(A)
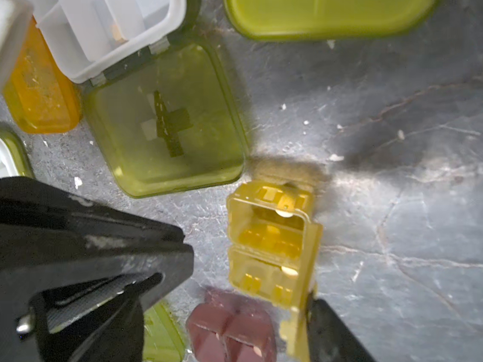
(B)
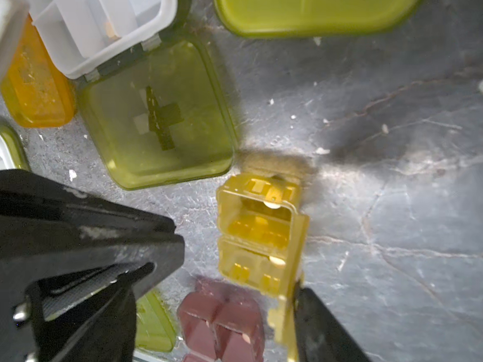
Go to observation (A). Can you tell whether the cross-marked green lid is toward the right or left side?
Left
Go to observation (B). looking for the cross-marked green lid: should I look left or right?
Left
